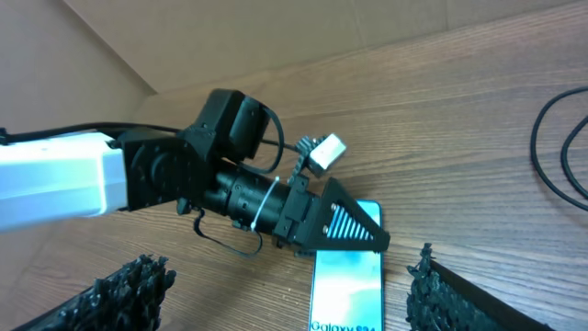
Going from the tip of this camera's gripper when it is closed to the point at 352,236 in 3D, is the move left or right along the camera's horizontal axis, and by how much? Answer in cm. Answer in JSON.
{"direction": "right", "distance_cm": 5.4}

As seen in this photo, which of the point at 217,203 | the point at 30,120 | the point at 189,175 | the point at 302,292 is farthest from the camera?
the point at 30,120

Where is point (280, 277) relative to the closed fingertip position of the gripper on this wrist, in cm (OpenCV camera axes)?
(-1.4, 11.4, 29.8)

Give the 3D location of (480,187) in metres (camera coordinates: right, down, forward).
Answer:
(0.217, 0.026, 0.339)

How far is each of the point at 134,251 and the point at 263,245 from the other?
0.289 m

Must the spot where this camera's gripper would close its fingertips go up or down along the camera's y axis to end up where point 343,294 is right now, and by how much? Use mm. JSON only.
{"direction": "down", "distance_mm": 100}

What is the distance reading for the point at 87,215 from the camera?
0.213m

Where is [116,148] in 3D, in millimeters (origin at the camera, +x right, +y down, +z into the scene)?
(-128, -11, 216)

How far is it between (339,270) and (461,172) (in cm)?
19.0

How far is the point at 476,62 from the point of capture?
1.440ft

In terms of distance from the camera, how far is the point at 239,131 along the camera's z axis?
30.2 centimetres

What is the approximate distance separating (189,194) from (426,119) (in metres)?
0.337

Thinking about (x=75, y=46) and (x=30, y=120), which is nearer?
(x=30, y=120)

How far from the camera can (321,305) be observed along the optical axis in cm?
31.1

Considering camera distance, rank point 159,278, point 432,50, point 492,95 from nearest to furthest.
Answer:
point 159,278 < point 492,95 < point 432,50

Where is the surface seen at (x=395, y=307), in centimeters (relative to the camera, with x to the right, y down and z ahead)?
(10.9, 15.0, 31.1)

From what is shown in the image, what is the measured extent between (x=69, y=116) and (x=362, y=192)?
0.819 meters

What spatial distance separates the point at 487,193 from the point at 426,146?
96 mm

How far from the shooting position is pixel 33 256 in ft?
2.385

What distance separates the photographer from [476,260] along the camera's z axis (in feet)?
0.989

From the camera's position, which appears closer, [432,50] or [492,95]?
[492,95]

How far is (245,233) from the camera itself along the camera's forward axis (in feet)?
1.506

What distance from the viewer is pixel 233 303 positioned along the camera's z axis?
1.318ft

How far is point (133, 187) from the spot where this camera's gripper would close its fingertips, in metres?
0.180

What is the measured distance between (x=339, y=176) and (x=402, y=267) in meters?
0.156

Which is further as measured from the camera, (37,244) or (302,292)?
(37,244)

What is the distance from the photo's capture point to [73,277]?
608 millimetres
